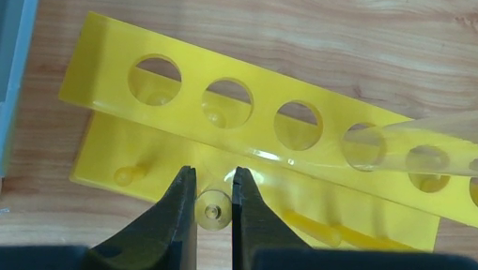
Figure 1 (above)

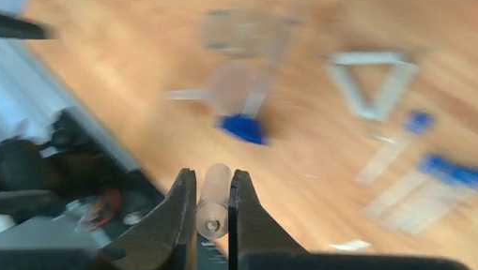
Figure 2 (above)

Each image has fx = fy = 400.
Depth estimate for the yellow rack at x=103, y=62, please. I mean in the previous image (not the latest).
I'd say 16.4cm.
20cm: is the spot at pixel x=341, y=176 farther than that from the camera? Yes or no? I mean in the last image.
yes
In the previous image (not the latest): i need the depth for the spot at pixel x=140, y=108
About 16.4cm from the camera.
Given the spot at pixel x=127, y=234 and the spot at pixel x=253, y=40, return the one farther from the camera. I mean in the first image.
I'd go with the spot at pixel x=253, y=40.
